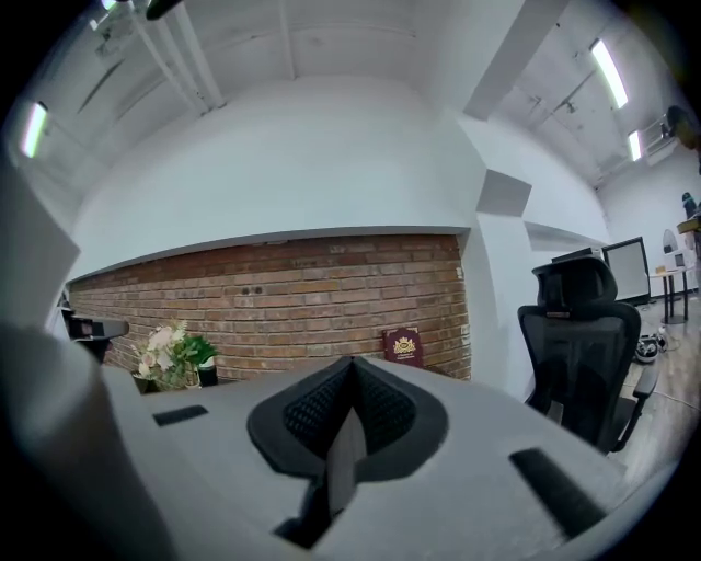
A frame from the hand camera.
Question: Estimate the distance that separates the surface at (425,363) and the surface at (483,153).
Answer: 106 centimeters.

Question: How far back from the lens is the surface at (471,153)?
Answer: 60 centimeters.

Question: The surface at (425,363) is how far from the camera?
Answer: 72 centimeters.

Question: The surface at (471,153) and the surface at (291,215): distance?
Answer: 91 centimeters.

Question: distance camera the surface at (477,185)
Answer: 62 centimeters.

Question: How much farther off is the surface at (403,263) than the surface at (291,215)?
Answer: 14 centimeters.

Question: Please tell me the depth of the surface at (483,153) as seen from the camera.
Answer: 56 centimeters.

